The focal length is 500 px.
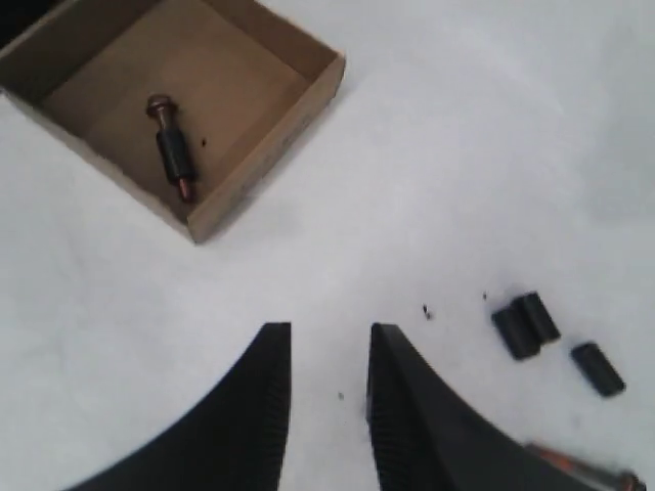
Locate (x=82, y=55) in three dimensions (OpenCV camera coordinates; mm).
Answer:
(-153, -105, 318)

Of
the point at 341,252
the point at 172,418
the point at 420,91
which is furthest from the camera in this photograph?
the point at 420,91

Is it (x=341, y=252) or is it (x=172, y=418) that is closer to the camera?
(x=172, y=418)

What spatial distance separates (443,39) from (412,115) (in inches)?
2.74

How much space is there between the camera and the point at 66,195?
11.82 inches

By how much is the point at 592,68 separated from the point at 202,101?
29.5cm

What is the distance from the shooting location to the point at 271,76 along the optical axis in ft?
1.126

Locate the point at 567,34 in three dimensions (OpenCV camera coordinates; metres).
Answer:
(0.187, -0.148, 0.398)

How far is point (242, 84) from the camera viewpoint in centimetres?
33.8

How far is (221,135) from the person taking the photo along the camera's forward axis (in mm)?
326

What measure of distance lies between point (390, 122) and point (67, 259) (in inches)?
8.70

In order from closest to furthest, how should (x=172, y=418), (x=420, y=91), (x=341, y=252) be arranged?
1. (x=172, y=418)
2. (x=341, y=252)
3. (x=420, y=91)

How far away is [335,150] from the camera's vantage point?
0.338m

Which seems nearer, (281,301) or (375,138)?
(281,301)

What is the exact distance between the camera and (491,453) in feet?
0.224

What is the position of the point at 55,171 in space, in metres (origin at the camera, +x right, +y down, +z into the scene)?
(-0.162, -0.031, 0.303)

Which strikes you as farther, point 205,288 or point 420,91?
point 420,91

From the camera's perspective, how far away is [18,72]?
287 millimetres

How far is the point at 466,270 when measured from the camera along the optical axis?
1.086ft

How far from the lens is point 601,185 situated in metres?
0.365

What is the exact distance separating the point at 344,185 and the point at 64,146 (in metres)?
0.173

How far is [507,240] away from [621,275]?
8.4cm

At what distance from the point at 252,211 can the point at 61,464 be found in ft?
0.557
